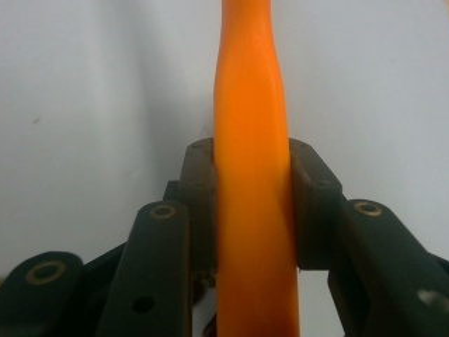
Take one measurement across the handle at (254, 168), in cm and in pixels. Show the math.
True span ≈ 2.1 cm
Opposite edges: (216, 169), (289, 168)
Span in the image = √((289 − 216)² + (169 − 168)²) = 73 px
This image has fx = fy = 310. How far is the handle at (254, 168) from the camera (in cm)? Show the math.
Depth = focal length × true span / span in the image = 310 × 2.1 / 73 = 8.9 cm
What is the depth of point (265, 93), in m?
0.083
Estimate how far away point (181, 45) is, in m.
0.160
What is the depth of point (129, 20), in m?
0.155
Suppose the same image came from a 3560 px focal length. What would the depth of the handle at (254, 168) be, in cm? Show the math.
Depth = focal length × true span / span in the image = 3560 × 2.1 / 73 = 102.4 cm
